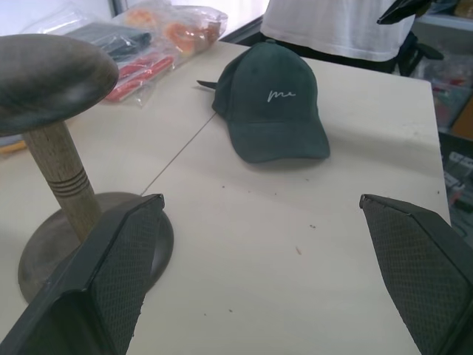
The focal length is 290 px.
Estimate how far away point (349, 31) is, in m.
0.750
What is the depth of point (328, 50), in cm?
78.8
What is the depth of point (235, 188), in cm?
39.0
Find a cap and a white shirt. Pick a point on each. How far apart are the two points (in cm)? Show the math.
Cap: at (274, 103), depth ~ 44.8 cm
White shirt: at (341, 29), depth ~ 75.3 cm
Gap in the image plane ~ 34.9 cm
Depth gap = 75.3 - 44.8 = 30.5 cm
Straight-line distance = sqrt(gap in the image plane**2 + depth gap**2) = sqrt(34.9**2 + 30.5**2) = 46.3 cm
